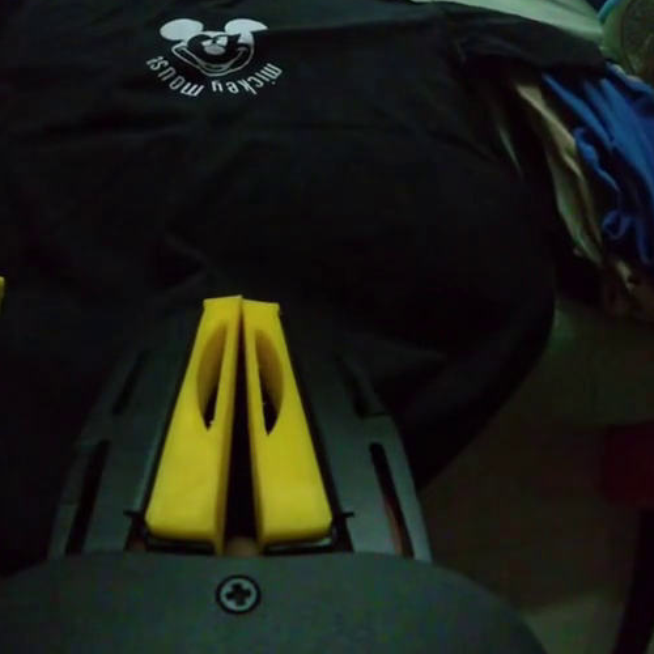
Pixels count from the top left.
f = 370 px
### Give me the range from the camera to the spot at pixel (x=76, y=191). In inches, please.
8.3

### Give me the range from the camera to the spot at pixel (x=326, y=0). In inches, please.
12.8

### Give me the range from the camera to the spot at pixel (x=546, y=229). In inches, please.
10.6

